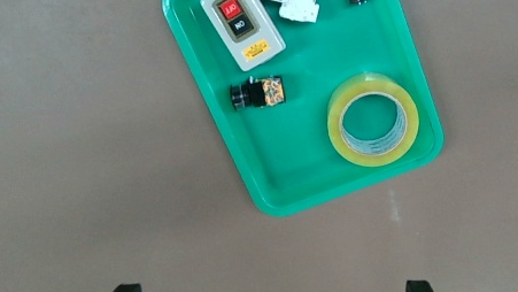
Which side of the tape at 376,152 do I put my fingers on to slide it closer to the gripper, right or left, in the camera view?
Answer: right
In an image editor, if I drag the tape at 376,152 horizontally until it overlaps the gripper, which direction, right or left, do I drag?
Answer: left
